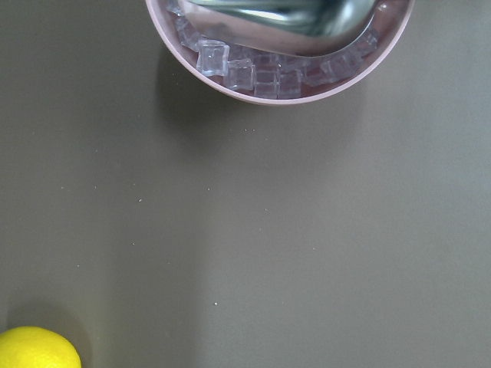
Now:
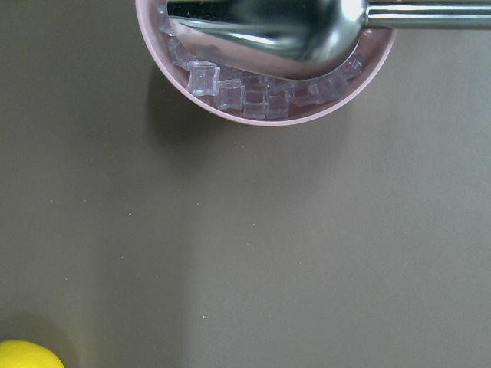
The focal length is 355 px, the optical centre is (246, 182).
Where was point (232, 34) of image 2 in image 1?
[241, 11]
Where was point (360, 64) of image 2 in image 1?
[375, 39]
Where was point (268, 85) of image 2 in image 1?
[279, 64]
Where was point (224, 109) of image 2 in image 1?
[234, 89]
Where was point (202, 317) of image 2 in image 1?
[215, 303]
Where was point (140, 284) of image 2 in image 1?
[151, 271]
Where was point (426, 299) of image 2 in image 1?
[444, 285]
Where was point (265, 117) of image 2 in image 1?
[276, 98]
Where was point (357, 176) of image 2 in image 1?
[371, 159]
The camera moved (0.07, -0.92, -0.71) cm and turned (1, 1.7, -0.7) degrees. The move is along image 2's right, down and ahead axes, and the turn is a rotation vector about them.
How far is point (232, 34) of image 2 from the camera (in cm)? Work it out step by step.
In image 1: (241, 11)
Lens distortion: small
Without the rotation = (241, 11) rotated by (-1, -1.7, 0.7) degrees = (233, 18)
Shift in y = 18 − 34 = -16 px
Pixels from centre = 18 − 182 = -164 px
Depth = (focal length × move down − pixels from centre × move ahead) / shift = (355 × (-0.92) − (-164) × (-0.71)) / (-16) = (-326.6 − 116.44) / (-16) = -443.04 / (-16) = 27.7 cm
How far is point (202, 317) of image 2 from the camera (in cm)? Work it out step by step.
In image 1: (215, 303)
Lens distortion: small
Without the rotation = (215, 303) rotated by (-1, -1.7, 0.7) degrees = (203, 310)
Shift in y = 310 − 317 = -7 px, too small to triangulate
Depth by eye ≈ 35.6 cm
